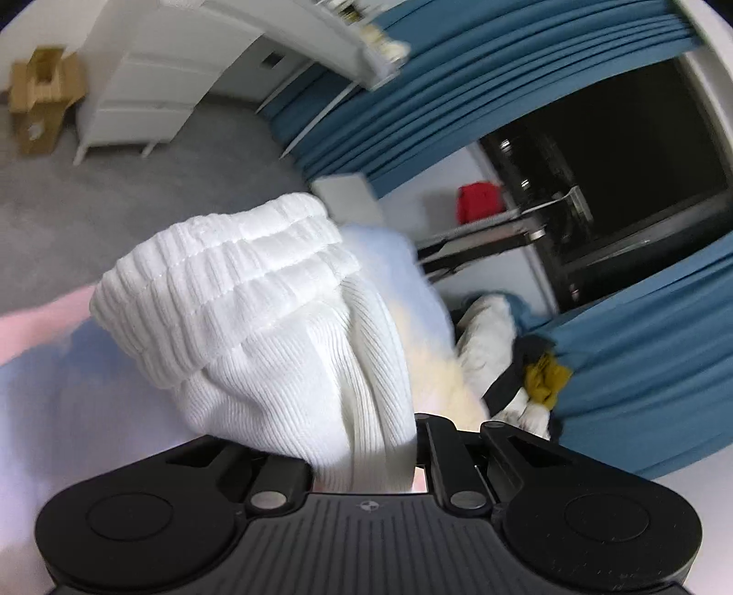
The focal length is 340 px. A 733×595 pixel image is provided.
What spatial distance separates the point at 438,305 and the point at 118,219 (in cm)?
102.6

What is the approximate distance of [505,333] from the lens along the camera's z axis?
1437 mm

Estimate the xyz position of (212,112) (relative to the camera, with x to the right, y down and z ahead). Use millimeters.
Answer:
(-803, -1033, 1390)

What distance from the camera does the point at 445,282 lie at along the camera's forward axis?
185.8cm

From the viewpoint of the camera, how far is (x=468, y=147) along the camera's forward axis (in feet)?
5.239

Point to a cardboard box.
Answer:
(41,96)

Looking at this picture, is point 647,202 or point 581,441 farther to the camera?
point 581,441

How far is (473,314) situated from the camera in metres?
1.431

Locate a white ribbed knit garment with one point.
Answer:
[257,302]

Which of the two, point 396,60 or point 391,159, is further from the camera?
point 391,159

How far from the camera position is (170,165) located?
3.633ft

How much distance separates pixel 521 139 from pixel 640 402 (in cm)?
167.7

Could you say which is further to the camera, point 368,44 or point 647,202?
point 647,202

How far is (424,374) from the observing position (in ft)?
2.082

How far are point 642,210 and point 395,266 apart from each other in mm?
1731

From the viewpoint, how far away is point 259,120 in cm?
169.6

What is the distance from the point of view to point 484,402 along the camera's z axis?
1282 mm

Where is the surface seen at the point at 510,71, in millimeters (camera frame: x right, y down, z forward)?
(686, -1210, 1287)

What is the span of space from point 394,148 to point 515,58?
0.831m

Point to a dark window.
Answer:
(619, 151)
